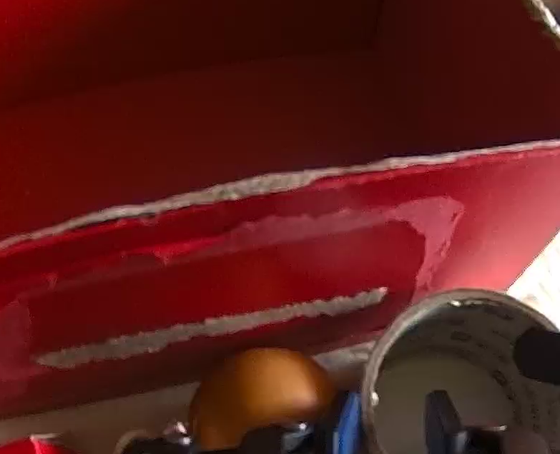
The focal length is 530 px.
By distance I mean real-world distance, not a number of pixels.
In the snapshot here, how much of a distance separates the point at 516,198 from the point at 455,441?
0.076 m

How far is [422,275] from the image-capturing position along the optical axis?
0.173 m

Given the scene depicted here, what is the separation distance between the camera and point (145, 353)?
172mm

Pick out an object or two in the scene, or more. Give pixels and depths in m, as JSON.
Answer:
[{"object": "open red cardboard box", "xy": [213, 35], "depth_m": 0.295}, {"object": "orange ball", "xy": [263, 392], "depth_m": 0.163}]

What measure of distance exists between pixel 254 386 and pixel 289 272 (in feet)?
0.143

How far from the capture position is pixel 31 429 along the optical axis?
204 millimetres

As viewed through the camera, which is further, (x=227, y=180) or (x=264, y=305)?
(x=227, y=180)

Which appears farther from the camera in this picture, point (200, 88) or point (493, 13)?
point (200, 88)

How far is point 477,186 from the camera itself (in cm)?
13.0

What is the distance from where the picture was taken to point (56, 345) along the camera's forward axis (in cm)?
15.1

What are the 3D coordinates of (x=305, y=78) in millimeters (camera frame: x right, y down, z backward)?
(12, -89, -309)

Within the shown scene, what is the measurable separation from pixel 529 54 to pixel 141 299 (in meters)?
0.149

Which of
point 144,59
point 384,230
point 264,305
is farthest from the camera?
point 144,59

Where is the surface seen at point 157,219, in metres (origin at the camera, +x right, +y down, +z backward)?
(-0.026, -0.002, -0.111)

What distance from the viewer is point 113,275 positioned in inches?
4.90

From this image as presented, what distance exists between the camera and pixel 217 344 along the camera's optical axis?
0.595 feet

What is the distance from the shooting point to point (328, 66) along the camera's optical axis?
0.314 metres

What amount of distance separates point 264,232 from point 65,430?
147 millimetres
